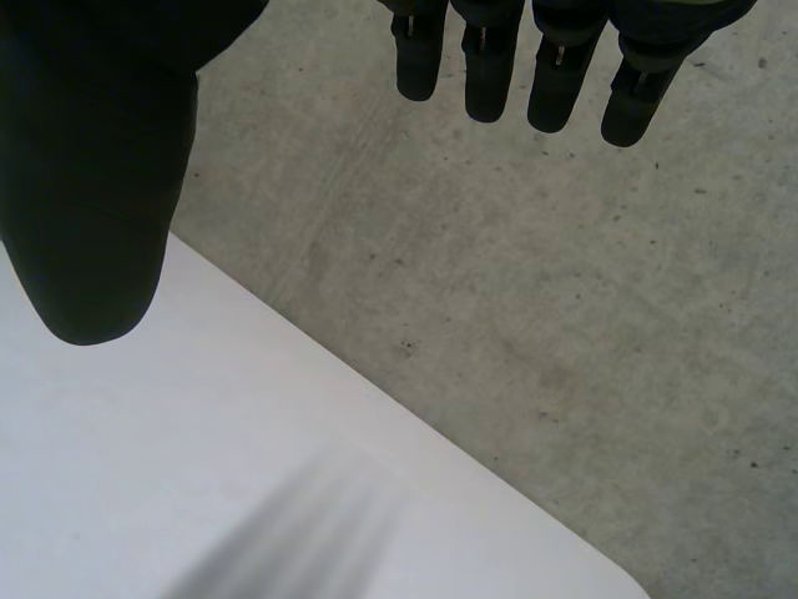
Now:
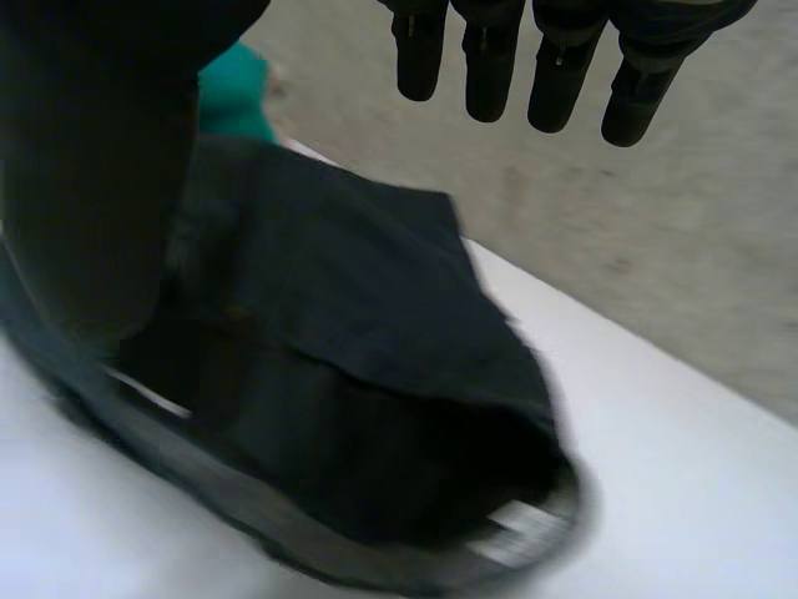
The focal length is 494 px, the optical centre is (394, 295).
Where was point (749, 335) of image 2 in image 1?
[508, 421]
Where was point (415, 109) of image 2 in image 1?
[232, 174]
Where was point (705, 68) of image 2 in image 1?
[479, 184]
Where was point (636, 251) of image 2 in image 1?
[420, 336]
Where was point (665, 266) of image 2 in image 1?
[443, 352]
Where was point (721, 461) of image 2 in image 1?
[455, 543]
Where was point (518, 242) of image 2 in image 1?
[317, 316]
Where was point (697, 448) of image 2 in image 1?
[435, 530]
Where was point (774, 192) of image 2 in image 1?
[528, 297]
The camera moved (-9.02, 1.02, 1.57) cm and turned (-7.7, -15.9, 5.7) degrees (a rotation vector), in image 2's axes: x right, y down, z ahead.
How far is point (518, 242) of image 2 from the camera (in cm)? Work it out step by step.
In image 1: (317, 316)
Lens distortion: small
Corrected for the turn = (317, 316) rotated by (7.7, 15.9, -5.7) degrees = (454, 250)
Shift in x = 454 - 518 = -64 px
Pixels from centre = 454 - 394 = 60 px
Depth = (focal length · move right - pixels from centre · move ahead) / shift = (494 · (-9.02) - 60 · 1.57) / (-64) = (-4455.88 - 94.2) / (-64) = -4550.08 / (-64) = 71.1 cm
